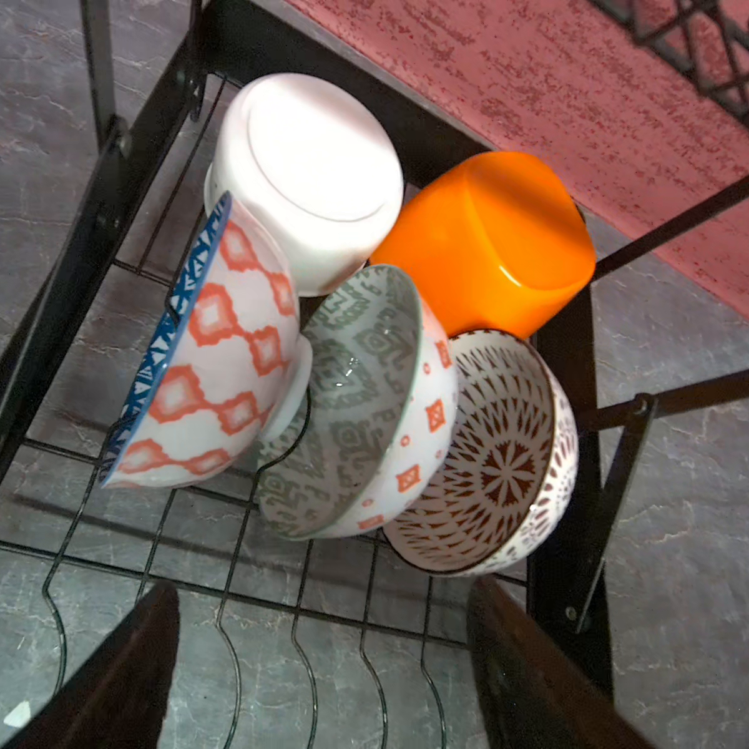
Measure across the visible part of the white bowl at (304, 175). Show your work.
Physical span: about 9.6 cm
Edge pixels: (226, 109), (380, 243)
Span in pixels = sqrt((380 - 226)^2 + (243 - 109)^2) = 204 px
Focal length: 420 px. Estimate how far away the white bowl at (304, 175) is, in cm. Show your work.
Depth = focal length * physical span / span in pixels = 420 * 9.6 / 204 = 19.8 cm
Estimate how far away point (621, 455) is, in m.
0.21
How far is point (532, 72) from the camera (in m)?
0.38
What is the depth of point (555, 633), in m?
0.22
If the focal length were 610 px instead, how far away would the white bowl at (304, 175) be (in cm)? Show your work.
Depth = focal length * physical span / span in pixels = 610 * 9.6 / 204 = 28.7 cm
